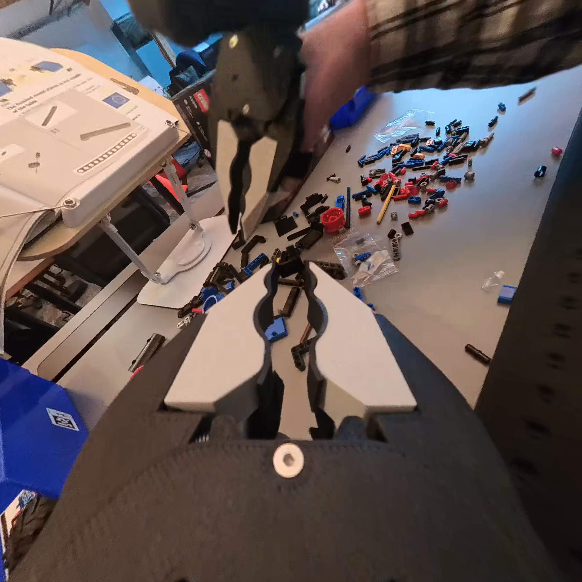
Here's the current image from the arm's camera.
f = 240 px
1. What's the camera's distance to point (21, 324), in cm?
about 150.7 centimeters
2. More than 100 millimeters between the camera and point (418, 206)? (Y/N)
Y
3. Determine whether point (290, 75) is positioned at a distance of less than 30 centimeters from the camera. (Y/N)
Y
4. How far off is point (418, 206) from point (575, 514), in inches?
about 10.8 inches
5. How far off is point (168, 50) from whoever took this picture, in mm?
about 4613 millimeters
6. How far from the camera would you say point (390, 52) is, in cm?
about 19.3 centimeters
